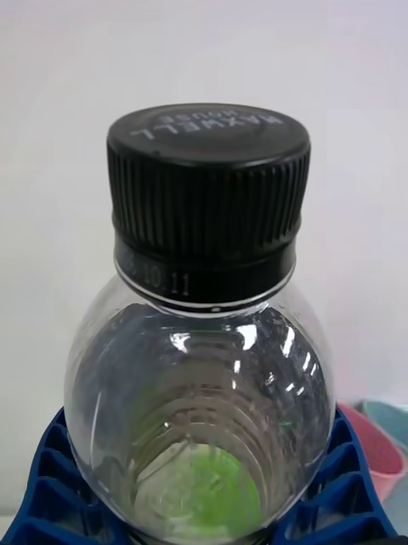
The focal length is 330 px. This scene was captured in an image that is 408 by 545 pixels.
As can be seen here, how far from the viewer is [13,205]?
1.103 feet

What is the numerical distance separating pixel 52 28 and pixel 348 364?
606 millimetres

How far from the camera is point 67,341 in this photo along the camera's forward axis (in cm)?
38.8

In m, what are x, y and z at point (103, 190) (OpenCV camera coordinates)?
(-0.107, -0.090, 0.357)

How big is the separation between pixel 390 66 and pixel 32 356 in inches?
22.39

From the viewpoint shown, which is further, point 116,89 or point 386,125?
point 386,125

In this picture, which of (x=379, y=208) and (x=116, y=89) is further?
(x=379, y=208)

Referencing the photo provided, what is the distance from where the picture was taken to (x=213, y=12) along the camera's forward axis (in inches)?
13.58

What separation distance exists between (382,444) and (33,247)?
559mm

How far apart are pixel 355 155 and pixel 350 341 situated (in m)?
0.294

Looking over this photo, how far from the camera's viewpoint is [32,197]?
1.114 feet

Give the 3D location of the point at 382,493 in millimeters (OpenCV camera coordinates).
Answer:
(237, 290, 438)

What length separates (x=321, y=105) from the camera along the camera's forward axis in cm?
41.2

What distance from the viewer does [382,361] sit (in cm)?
60.0

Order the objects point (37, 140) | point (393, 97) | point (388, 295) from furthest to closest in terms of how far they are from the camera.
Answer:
point (388, 295) > point (393, 97) > point (37, 140)

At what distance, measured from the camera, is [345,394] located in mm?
595

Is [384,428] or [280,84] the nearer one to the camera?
[280,84]

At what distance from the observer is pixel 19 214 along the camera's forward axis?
1.114 feet

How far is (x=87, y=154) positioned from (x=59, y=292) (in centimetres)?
15.3

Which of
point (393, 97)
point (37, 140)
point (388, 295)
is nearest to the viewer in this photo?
point (37, 140)

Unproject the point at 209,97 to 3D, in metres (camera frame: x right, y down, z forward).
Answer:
(0.008, -0.197, 0.371)

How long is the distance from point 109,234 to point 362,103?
1.192 ft

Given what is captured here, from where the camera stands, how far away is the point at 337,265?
49.5 cm
